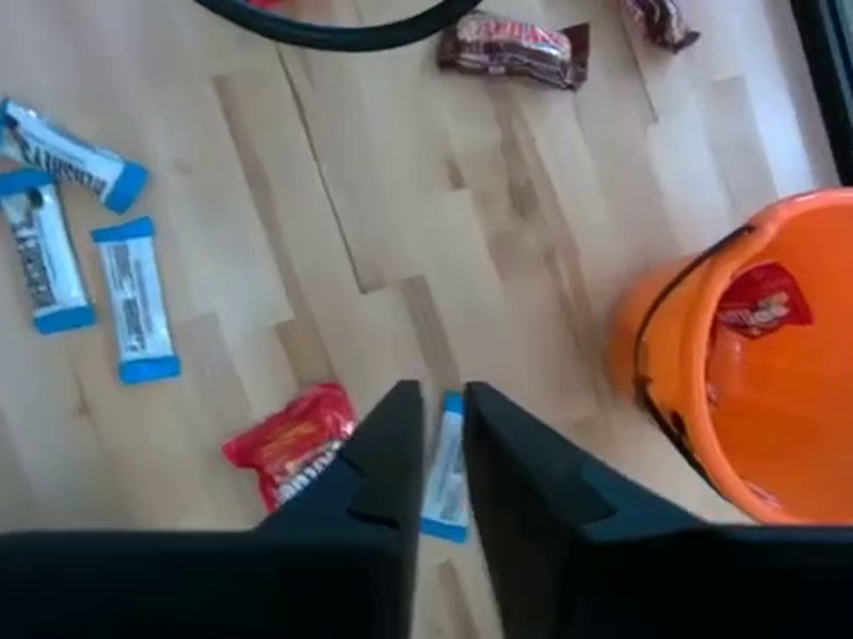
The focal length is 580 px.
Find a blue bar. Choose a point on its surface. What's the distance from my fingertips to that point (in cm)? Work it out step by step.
Where the fingertips would meet: pixel (457, 414), depth ≈ 10.9 cm
Blue bar: pixel (443, 465), depth ≈ 36.2 cm
Ahead = object depth - fingertip depth = 36.2 - 10.9 = 25.3 cm
Right of the fingertips ≈ 1.6 cm
Down from the fingertips ≈ 7.5 cm
Total distance = sqrt(ahead^2 + right^2 + down^2) = sqrt(25.3^2 + 1.6^2 + 7.5^2) = 26.4 cm
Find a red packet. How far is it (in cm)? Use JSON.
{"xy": [294, 441], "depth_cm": 34.7}
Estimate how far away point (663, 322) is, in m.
0.28
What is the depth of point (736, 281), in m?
0.35
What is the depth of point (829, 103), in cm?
40.8
